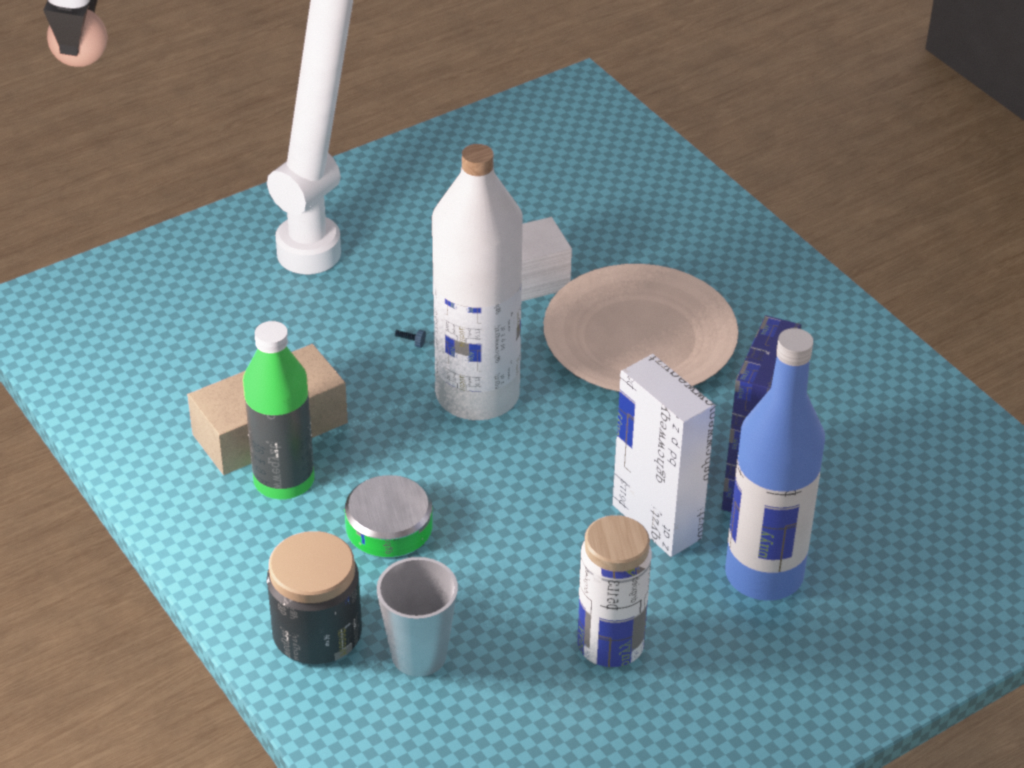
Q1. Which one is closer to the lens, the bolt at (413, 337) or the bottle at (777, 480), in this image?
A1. the bottle

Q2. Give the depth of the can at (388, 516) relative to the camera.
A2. ~2.11 metres

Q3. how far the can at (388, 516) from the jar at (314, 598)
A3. ~0.18 metres

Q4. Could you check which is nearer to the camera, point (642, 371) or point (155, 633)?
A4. point (642, 371)

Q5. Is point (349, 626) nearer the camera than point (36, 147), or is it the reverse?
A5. point (349, 626)

